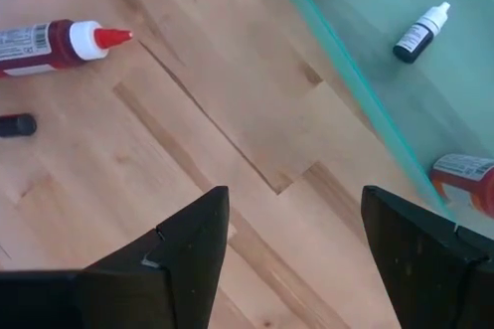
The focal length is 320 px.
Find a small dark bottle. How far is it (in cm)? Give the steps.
Location: (424, 30)
Opposite edges: (399, 59), (447, 3)
Size in the image = √((447 - 399)² + (59 - 3)²) = 74 px
Physical size ≈ 5.4 cm
Depth = focal length · physical size / size in the image = 320 · 5.4 / 74 = 23.4 cm
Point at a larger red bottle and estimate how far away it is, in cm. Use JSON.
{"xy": [51, 46], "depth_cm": 23.3}
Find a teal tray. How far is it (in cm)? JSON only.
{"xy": [479, 101], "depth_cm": 24.7}
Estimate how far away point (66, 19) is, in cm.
24.2
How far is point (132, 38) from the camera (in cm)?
26.2
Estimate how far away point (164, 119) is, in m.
0.26
